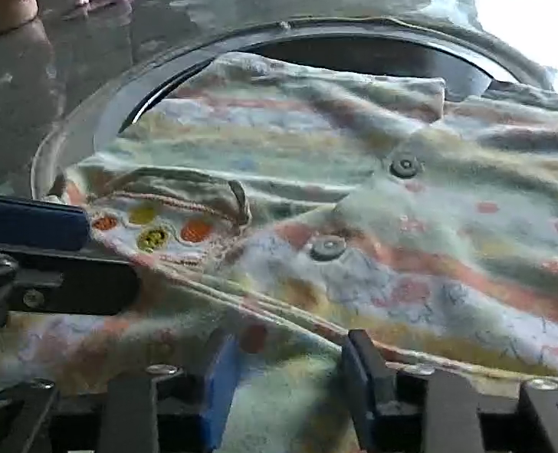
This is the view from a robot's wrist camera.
<question>Now find how far the spot at 105,123 is from the shirt at 442,231. Use inches. Answer in a sentence.</question>
<answer>Between the shirt at 442,231 and the spot at 105,123, the distance is 9.0 in.</answer>
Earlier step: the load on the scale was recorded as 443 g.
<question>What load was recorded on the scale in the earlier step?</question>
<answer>The recorded load was 443 g.</answer>
<question>Is the spot at 105,123 nearer to the point the photo was taken from than the shirt at 442,231? (yes/no)</question>
<answer>no</answer>
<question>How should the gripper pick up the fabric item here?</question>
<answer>Pinch a fold gently and lift slowly.</answer>
<question>Give the 3D distance separating pixel 530,356 and pixel 67,238. Use inches. Answer in a sentence.</question>
<answer>The actual distance between pixel 530,356 and pixel 67,238 is close to 6.1 in.</answer>
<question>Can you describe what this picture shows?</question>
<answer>A pastel striped garment with buttons and a patterned pocket lies across a metallic surface with a round rim, with dark gripper parts in the foreground.</answer>
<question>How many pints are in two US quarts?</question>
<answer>There are four pints in two US quarts.</answer>
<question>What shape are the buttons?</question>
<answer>Round.</answer>
